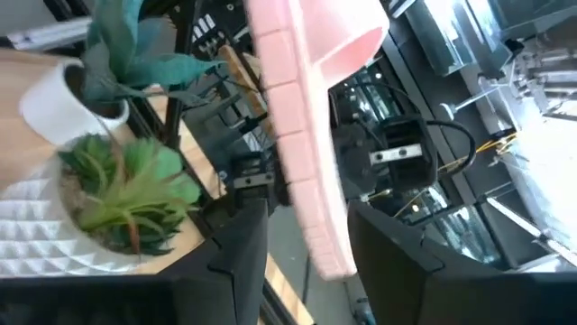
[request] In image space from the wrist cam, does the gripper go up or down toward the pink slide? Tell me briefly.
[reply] Should be up.
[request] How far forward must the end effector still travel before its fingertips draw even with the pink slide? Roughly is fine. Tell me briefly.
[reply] 0.05 m.
